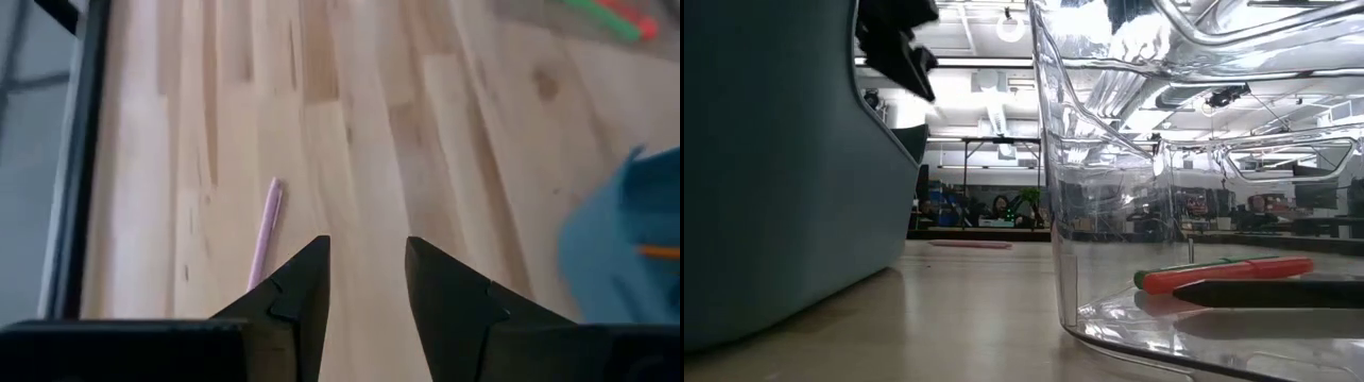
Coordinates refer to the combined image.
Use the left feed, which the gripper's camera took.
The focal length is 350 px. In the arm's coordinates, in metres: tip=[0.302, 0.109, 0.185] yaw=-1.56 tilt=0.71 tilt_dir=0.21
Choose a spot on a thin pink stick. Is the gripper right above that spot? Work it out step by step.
Thin pink stick: at (263, 227)
Spot straight below the gripper: (395, 292)
Offset right in the picture: about -0.115 m
Offset up in the picture: about 0.059 m
Picture right, in the arm's axes = (cos(yaw), sin(yaw)) = (cos(-1.56), sin(-1.56)) = (0.011, -1.000)
Picture up, in the arm's axes = (-sin(yaw), cos(yaw)) = (1.000, 0.011)
Move = offset right * picture right + offset up * picture up = -0.115 * (0.011, -1.000) + 0.059 * (1.000, 0.011) = (0.058, 0.116) m
New position = tip + move = (0.302, 0.109) + (0.058, 0.116) = (0.360, 0.225) m
Length of the move = sqrt(0.058^2 + 0.116^2) = 0.130 m
Lined up (within 0.02 m)? 0.130 >= 0.02, so no
